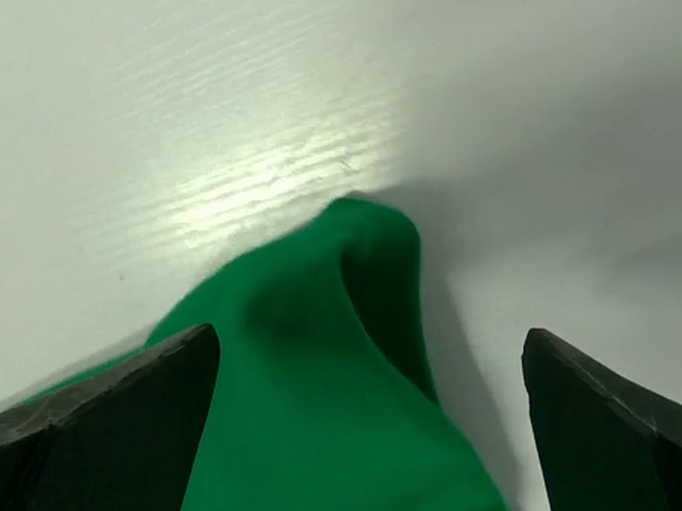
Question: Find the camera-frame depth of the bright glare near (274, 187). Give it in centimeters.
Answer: 18.8 cm or so.

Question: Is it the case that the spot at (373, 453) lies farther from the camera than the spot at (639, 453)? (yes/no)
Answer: yes

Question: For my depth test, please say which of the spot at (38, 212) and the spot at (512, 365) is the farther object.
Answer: The spot at (38, 212), I'd say.

